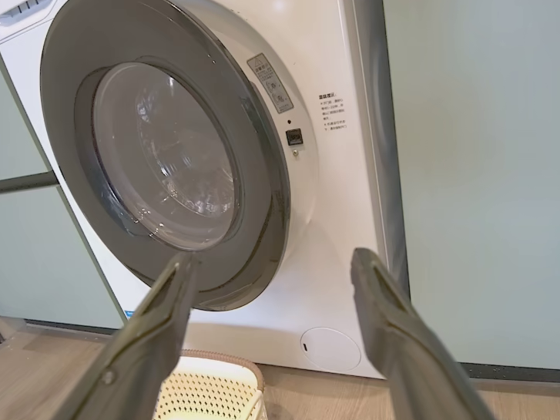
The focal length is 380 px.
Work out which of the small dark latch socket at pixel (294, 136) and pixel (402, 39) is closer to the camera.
pixel (402, 39)
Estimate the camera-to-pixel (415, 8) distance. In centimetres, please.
41.4
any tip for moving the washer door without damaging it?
Swing it gently on its hinge
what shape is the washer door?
The door is round.
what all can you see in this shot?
A white front-loading washer with its door open, pale green cabinet panels, a woven basket, a wood-look floor and two gripper fingers.
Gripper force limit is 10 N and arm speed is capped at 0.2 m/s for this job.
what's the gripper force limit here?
10 N
